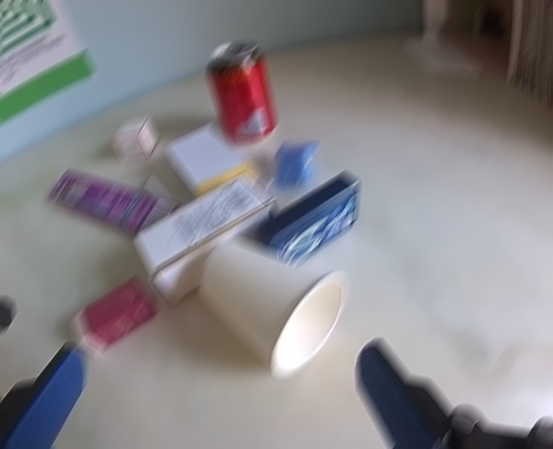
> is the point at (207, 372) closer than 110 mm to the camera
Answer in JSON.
{"estimate": false}
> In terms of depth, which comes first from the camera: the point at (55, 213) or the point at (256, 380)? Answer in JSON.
{"estimate": "point at (256, 380)"}
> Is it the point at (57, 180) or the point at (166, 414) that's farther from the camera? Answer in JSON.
{"estimate": "point at (57, 180)"}
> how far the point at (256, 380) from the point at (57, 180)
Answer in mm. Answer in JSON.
{"estimate_mm": 421}
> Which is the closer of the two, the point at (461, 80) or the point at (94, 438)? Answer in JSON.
{"estimate": "point at (94, 438)"}
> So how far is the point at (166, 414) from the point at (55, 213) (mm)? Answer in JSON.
{"estimate_mm": 317}
